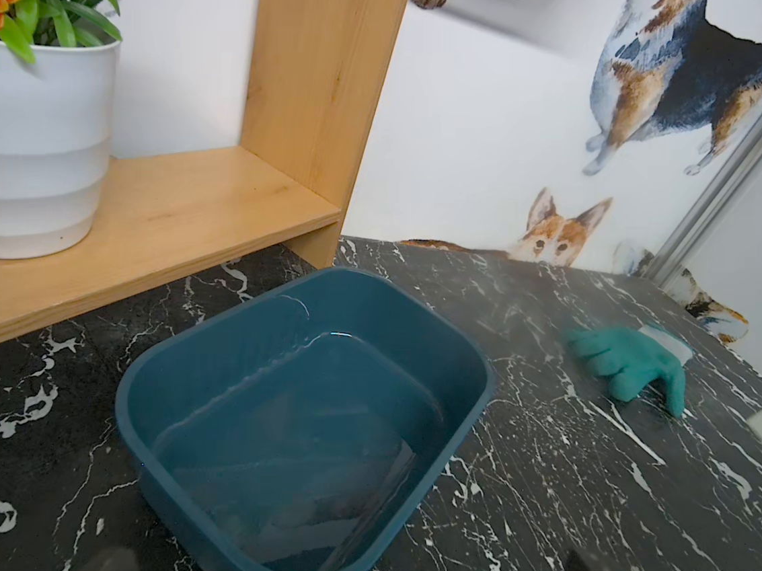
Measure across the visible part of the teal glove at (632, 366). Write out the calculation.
Physical size ~ 12.7 cm
Endpoints: (570, 348), (684, 381)
Apparent size = sqrt((684 - 570)**2 + (381 - 348)**2) = 119 px
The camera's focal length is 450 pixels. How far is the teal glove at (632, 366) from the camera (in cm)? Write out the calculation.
Distance = focal length * physical size / apparent size = 450 * 12.7 / 119 = 48.0 cm
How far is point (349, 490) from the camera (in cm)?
30.1
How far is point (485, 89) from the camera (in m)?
0.544
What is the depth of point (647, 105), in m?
0.615
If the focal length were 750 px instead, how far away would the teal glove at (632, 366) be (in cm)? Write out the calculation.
Distance = focal length * physical size / apparent size = 750 * 12.7 / 119 = 80.0 cm
